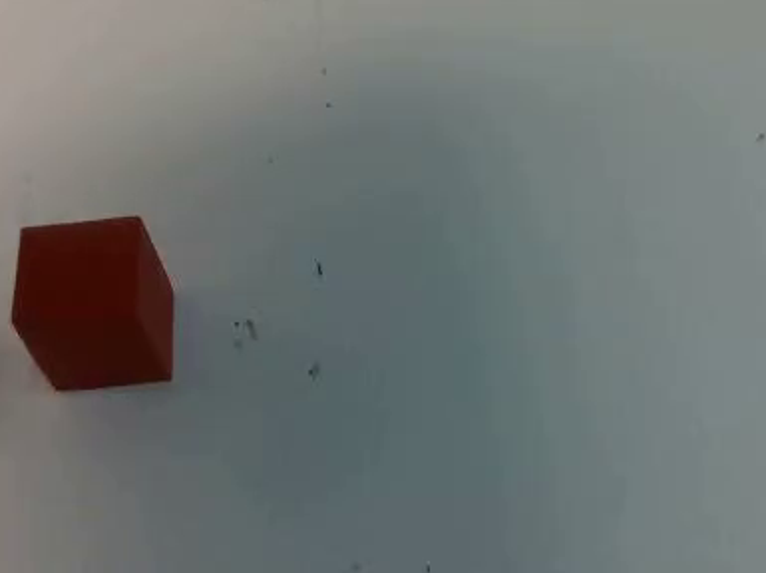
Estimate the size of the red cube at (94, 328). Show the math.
Real size: about 6.7 cm
Opposite edges: (83, 223), (100, 386)
Apparent size = sqrt((100 - 83)^2 + (386 - 223)^2) = 164 px
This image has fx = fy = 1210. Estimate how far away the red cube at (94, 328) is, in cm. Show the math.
Depth = focal length * real size / apparent size = 1210 * 6.7 / 164 = 49.4 cm
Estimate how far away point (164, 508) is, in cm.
48.6
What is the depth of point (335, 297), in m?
0.534
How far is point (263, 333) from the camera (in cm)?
52.7
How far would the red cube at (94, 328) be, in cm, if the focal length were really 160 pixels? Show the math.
Depth = focal length * real size / apparent size = 160 * 6.7 / 164 = 6.5 cm
